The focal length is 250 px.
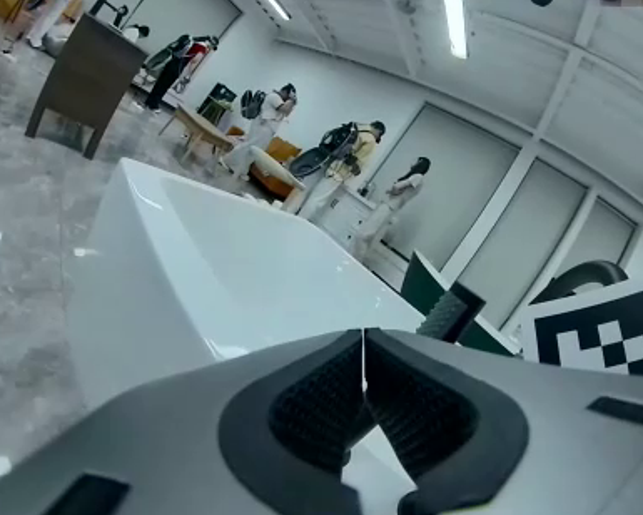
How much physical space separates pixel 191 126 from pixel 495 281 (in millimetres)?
3917

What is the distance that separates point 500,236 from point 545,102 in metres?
1.72

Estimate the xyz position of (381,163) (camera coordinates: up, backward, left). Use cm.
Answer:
(135.9, -339.4, -85.6)

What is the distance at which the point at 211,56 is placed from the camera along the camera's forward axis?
383.4 cm

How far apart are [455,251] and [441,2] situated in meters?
2.87

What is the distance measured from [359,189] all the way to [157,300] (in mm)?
3359

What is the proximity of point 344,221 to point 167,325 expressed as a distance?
286.4cm

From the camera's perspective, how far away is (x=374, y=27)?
260.9 centimetres

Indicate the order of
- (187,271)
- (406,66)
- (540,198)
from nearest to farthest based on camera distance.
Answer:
(187,271) → (540,198) → (406,66)

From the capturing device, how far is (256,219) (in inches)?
29.20

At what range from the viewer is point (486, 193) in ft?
8.92

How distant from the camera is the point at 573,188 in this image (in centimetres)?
211.4

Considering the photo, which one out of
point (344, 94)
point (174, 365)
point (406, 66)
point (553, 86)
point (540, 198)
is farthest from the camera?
point (344, 94)

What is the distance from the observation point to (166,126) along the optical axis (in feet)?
8.79

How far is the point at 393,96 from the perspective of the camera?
326.7 cm

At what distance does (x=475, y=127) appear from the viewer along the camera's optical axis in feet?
9.00

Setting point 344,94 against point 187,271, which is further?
point 344,94

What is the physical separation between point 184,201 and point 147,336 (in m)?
0.32

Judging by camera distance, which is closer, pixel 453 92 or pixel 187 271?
pixel 187 271

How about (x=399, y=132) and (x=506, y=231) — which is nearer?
(x=506, y=231)

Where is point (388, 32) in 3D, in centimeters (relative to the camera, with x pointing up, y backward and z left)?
(308.2, -254.3, -83.6)

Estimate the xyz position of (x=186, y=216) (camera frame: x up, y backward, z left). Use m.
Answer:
(0.080, -0.524, 0.295)

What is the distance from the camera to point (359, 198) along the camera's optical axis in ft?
9.71
